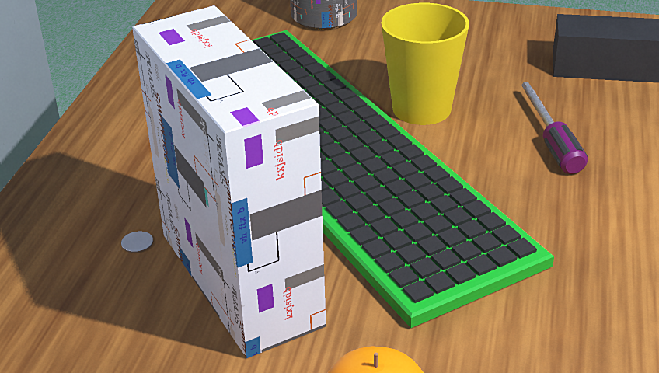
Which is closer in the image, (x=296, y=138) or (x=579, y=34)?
(x=296, y=138)

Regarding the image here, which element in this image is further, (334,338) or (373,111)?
(373,111)

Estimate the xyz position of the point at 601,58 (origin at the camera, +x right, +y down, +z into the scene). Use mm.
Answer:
(266, -125, 992)

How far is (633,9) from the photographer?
9.131ft

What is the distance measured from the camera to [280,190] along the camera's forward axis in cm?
64.3

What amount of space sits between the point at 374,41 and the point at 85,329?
0.485m

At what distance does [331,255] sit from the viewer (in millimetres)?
798

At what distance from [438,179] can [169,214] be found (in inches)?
8.91

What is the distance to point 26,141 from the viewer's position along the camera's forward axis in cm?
131.8

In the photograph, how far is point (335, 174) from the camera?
856 mm

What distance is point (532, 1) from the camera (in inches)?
111.62

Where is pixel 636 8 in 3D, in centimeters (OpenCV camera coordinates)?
(84.3, -48.7, 278.7)

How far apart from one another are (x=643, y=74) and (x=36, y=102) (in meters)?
0.771

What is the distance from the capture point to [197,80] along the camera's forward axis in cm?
64.7

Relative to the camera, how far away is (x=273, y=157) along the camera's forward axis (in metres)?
0.626

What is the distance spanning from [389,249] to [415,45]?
0.206 metres

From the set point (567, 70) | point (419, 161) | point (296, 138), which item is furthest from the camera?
point (567, 70)

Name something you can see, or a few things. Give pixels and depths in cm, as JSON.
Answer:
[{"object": "cup", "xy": [423, 62], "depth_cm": 89.7}, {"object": "screwdriver", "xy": [559, 138], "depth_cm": 88.0}]
